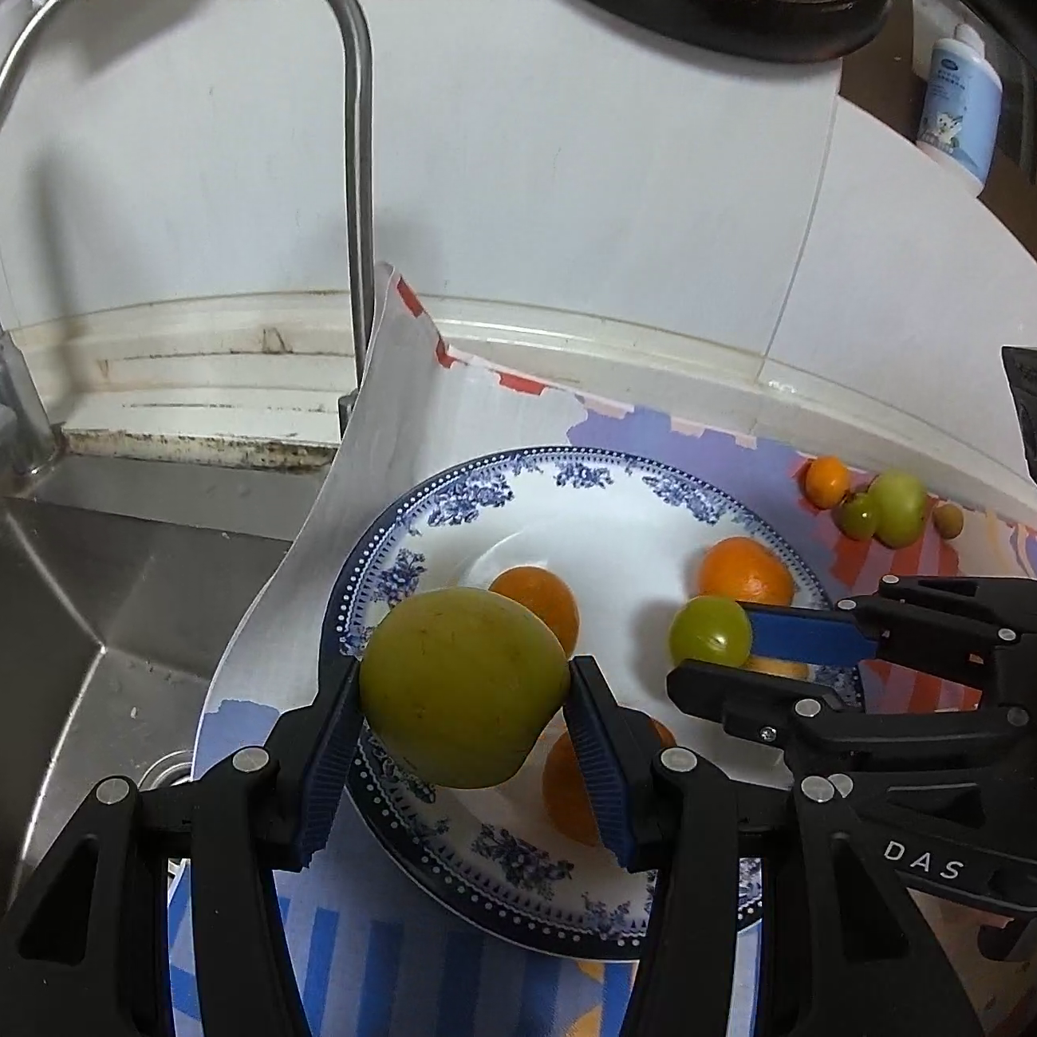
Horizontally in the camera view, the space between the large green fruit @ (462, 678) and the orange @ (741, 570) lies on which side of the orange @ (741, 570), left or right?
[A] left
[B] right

A

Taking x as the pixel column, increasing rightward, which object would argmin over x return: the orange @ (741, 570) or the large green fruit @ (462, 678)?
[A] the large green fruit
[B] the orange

A

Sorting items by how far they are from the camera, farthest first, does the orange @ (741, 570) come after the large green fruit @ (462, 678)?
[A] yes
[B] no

B

